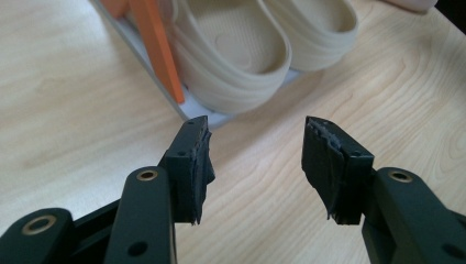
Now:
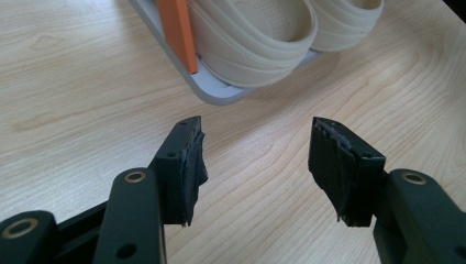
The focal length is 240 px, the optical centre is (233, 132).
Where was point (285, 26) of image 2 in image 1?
[263, 55]
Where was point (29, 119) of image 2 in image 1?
[36, 156]
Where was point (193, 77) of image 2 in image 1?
[181, 107]
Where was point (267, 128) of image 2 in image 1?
[252, 148]
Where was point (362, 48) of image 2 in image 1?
[346, 62]
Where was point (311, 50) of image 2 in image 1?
[294, 70]
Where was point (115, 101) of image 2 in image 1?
[112, 134]
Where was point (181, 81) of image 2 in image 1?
[171, 110]
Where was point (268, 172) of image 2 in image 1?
[253, 190]
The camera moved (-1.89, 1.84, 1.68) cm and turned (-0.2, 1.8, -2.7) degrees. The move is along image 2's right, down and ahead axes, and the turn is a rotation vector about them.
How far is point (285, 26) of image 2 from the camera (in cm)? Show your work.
In image 1: (263, 55)
Lens distortion: small
With the camera's turn undone = (263, 55) rotated by (0.2, -1.8, 2.7) degrees = (259, 56)
Parallax in y = 56 - 26 = 30 px
Pixels from centre = 56 - 132 = -76 px
Depth = (focal length * move down - pixels from centre * move ahead) / parallax = (240 * 1.84 - (-76) * 1.68) / 30 = (441.6 - (-127.68)) / 30 = 569.28 / 30 = 19.0 cm
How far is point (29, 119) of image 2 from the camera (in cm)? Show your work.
In image 1: (36, 156)
Lens distortion: small
With the camera's turn undone = (36, 156) rotated by (0.2, -1.8, 2.7) degrees = (22, 146)
Parallax in y = 146 - 119 = 27 px
Pixels from centre = 146 - 132 = 14 px
Depth = (focal length * move down - pixels from centre * move ahead) / parallax = (240 * 1.84 - 14 * 1.68) / 27 = (441.6 - 23.52) / 27 = 418.08 / 27 = 15.5 cm
